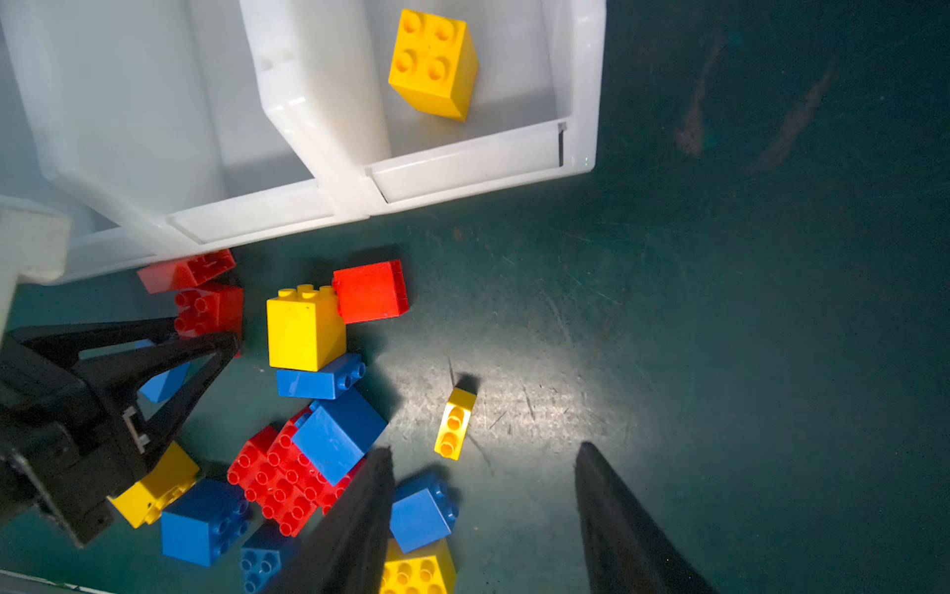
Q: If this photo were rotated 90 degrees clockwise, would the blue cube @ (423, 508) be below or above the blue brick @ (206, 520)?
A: Below
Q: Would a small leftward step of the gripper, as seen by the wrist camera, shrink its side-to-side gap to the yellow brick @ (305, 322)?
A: Yes
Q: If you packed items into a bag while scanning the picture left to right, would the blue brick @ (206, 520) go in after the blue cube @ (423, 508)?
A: No
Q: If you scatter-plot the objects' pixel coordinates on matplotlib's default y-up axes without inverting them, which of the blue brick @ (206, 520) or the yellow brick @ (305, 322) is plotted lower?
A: The yellow brick
